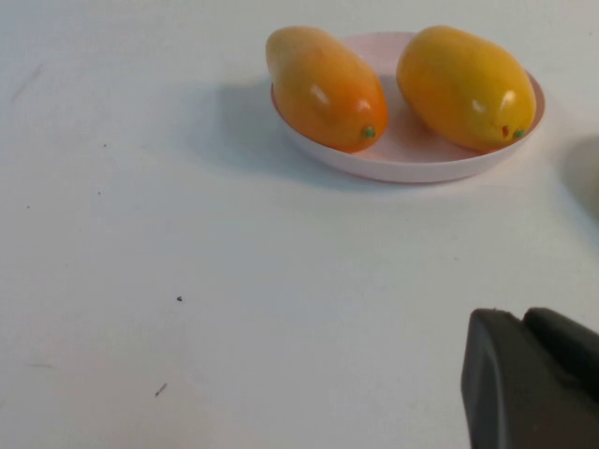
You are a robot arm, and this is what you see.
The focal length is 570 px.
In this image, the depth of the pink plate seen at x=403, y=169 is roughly 0.33 m.
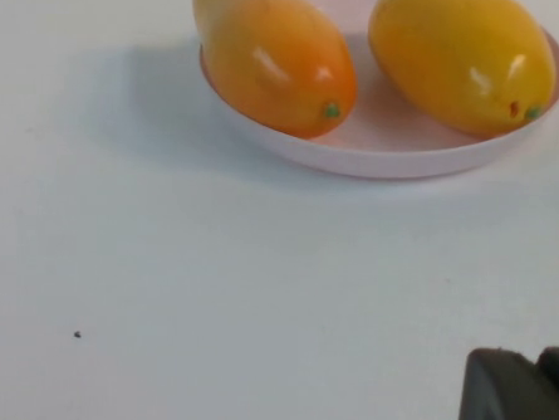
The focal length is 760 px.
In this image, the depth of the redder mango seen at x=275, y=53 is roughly 0.33 m.
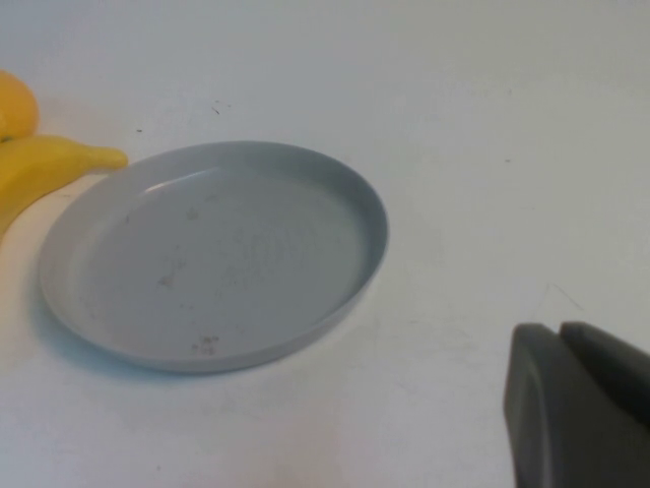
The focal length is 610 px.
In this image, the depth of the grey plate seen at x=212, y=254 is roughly 0.34 m.
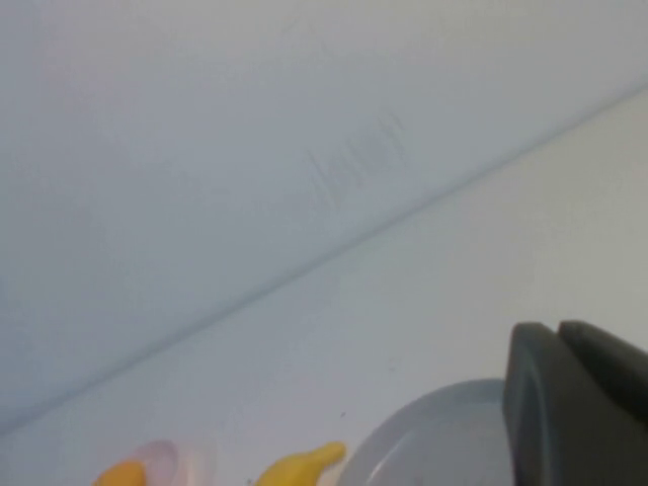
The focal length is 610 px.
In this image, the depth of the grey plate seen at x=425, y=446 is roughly 0.42 m.
